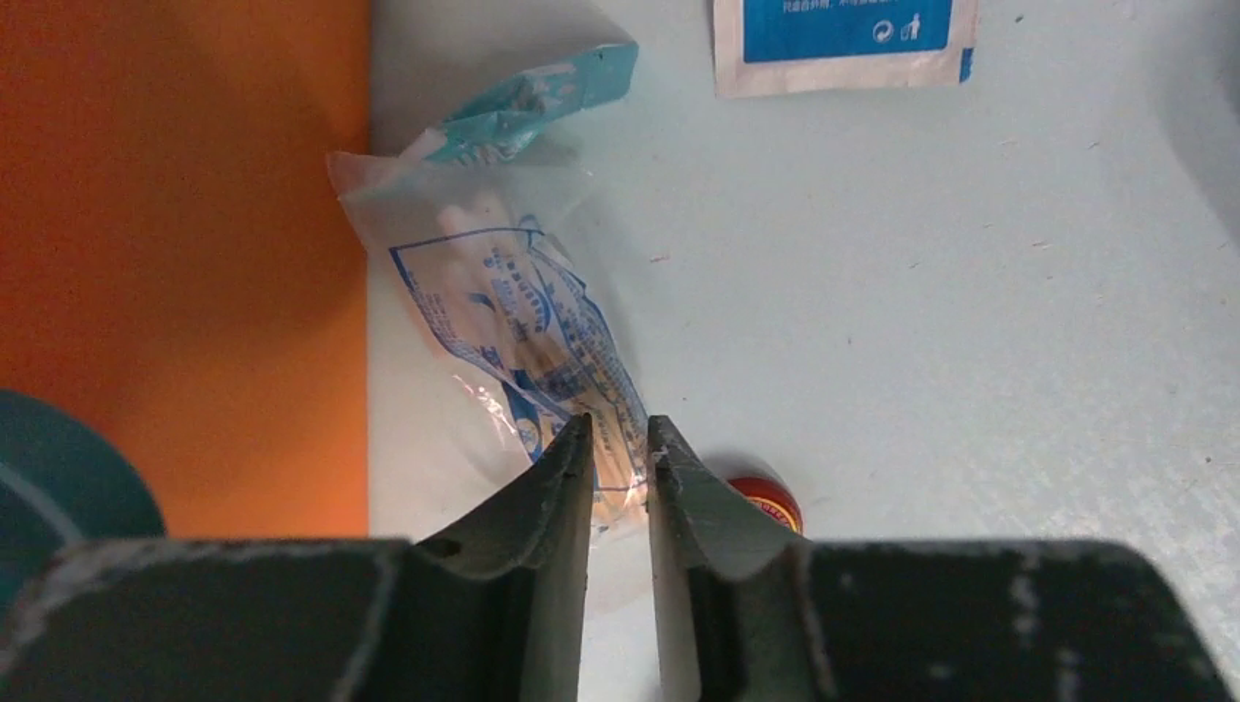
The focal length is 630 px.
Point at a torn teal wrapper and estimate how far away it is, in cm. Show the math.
Position in the image: (497, 125)
Edges: (432, 161), (636, 48)
Span in the image = √((636 − 432)² + (161 − 48)²) = 233 px
True span ≈ 5.1 cm
Distance = focal length × true span ÷ span in the image = 630 × 5.1 ÷ 233 = 13.8 cm
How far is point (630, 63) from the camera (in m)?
0.14
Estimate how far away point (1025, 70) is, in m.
0.12
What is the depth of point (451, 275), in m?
0.14
